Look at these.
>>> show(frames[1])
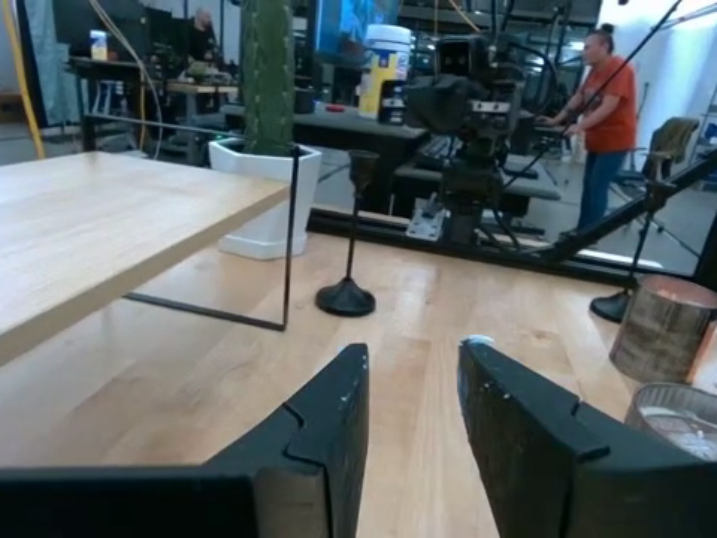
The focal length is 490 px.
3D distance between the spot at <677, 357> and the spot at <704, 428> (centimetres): 19
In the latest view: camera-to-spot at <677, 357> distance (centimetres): 44
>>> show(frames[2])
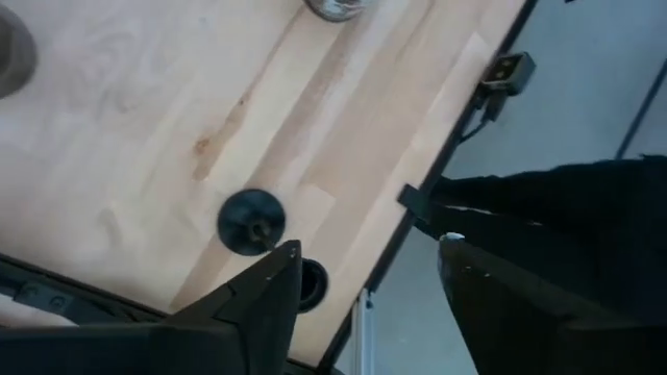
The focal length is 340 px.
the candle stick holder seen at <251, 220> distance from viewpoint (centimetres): 34
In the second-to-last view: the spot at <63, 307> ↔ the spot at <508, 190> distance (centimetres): 98
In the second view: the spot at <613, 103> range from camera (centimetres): 186
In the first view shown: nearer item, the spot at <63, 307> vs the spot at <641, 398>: spot at <63, 307>
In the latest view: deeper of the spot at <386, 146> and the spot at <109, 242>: spot at <386, 146>
